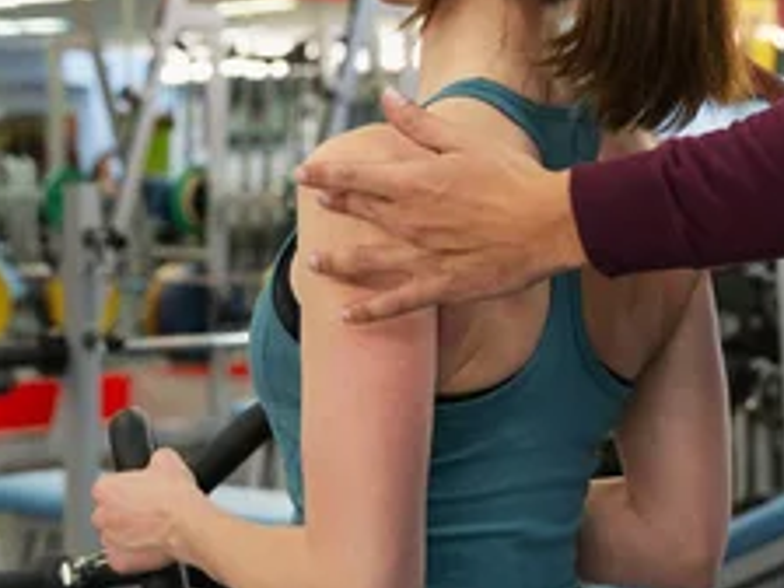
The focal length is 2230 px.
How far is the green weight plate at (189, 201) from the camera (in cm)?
903.9
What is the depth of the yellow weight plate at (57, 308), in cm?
873.8
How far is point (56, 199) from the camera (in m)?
8.31
